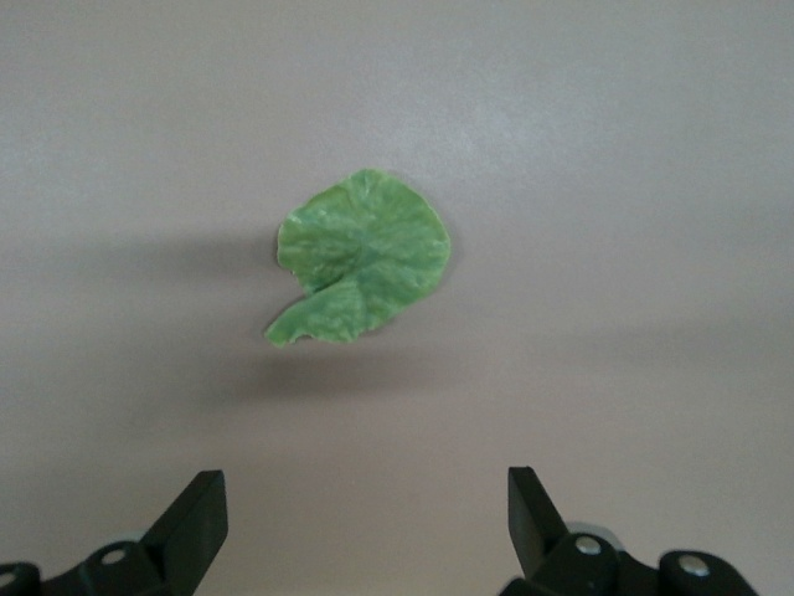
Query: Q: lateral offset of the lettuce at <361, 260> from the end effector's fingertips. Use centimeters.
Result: 1.4 cm to the left.
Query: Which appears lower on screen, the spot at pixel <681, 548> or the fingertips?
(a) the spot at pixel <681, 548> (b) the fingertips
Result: (a) the spot at pixel <681, 548>
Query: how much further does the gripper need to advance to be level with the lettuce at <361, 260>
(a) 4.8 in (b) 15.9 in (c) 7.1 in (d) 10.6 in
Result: (c) 7.1 in
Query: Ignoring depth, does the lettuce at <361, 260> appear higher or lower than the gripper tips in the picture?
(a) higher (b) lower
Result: (a) higher
